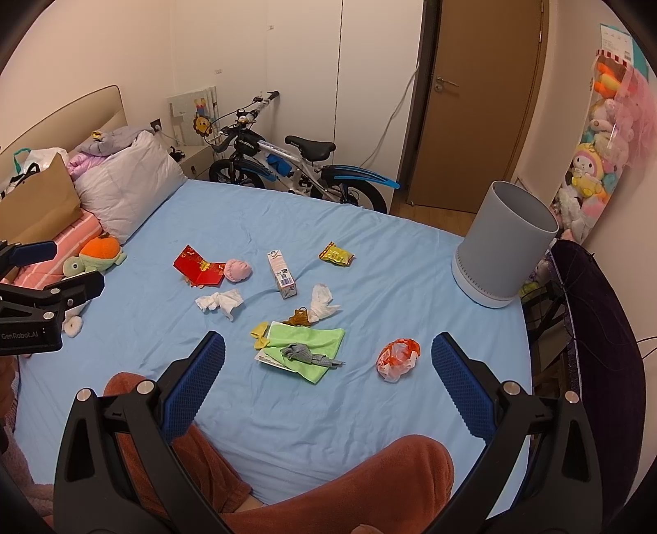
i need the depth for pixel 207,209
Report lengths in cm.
87.9
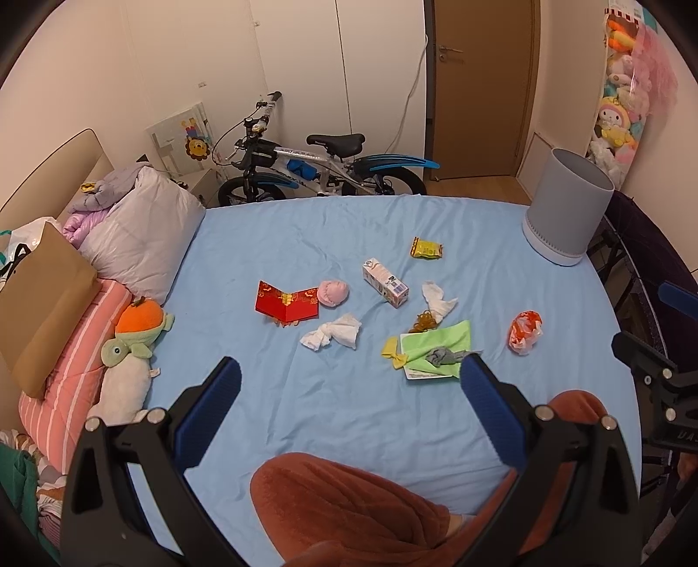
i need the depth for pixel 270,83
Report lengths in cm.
102.6
